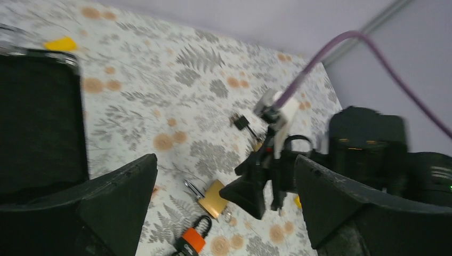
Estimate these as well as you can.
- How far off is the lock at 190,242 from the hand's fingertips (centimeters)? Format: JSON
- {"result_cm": 32}
